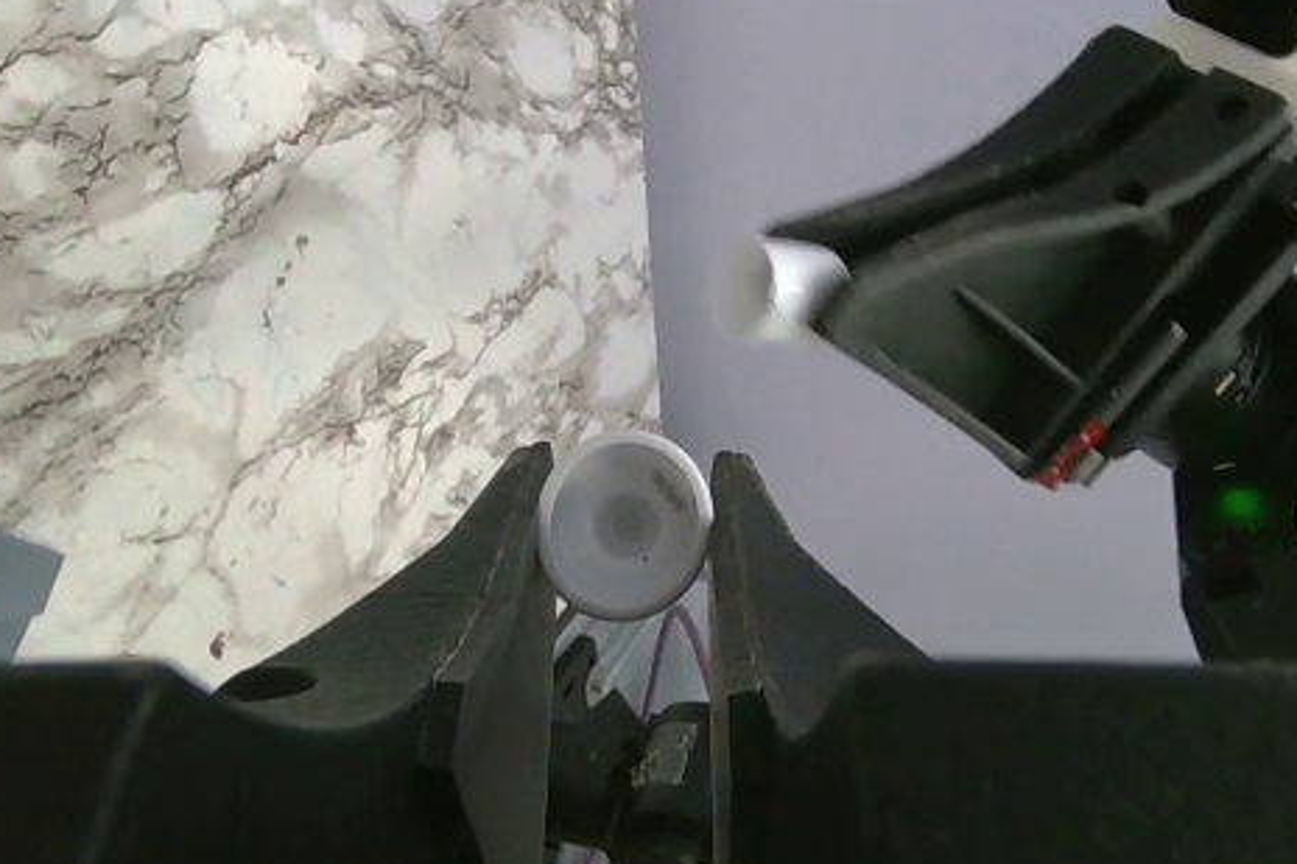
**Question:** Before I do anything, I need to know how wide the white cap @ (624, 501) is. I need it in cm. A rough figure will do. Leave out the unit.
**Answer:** 2

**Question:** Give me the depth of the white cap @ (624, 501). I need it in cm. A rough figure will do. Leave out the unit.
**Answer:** 12

